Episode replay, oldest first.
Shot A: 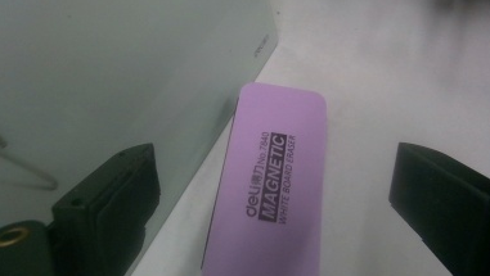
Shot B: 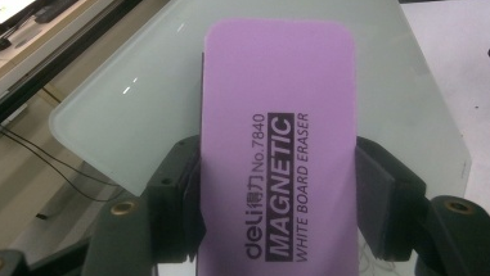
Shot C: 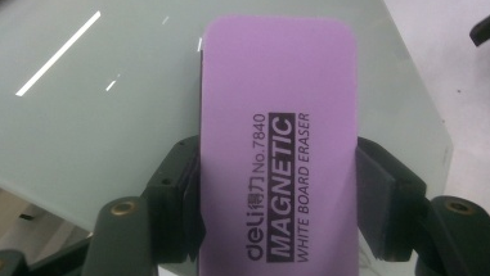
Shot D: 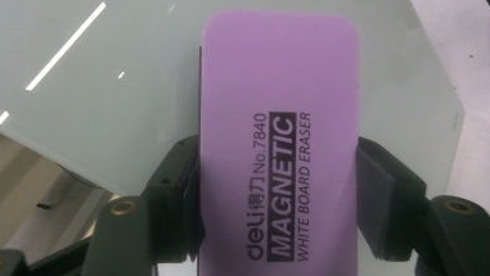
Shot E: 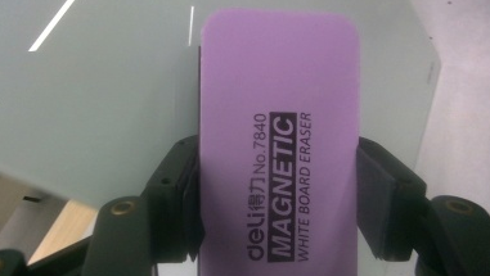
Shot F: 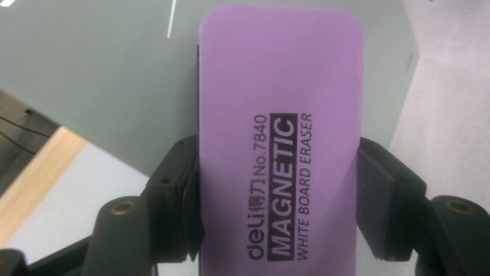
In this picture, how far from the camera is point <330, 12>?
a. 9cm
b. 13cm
a.
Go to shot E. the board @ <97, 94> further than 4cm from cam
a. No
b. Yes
b.
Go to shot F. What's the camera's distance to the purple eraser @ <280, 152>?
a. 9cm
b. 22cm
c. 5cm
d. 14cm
a.
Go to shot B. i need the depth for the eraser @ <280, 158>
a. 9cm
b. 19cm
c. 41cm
a.
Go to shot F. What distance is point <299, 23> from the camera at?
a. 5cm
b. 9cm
b.
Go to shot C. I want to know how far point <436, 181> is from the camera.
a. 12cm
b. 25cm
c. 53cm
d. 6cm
b.
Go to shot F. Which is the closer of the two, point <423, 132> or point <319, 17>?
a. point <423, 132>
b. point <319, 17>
b.
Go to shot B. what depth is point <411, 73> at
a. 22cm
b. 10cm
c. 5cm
a.
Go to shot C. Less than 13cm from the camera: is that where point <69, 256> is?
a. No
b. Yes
b.
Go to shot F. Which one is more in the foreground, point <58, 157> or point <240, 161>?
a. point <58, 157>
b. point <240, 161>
b.
